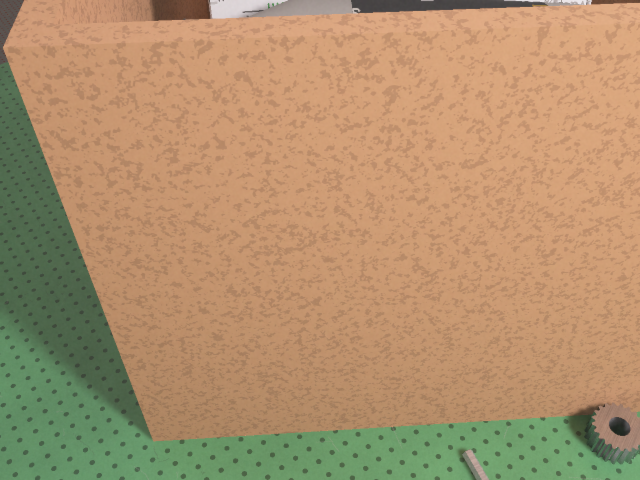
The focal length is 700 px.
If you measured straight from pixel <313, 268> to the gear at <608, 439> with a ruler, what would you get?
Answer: I get 17.7 cm.
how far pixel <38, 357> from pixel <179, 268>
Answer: I'd say 17.1 cm.
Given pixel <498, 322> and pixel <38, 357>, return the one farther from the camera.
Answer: That would be pixel <38, 357>.
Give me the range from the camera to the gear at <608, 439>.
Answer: I'd say 32.9 cm.
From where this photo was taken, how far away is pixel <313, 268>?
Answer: Approximately 25.7 cm.
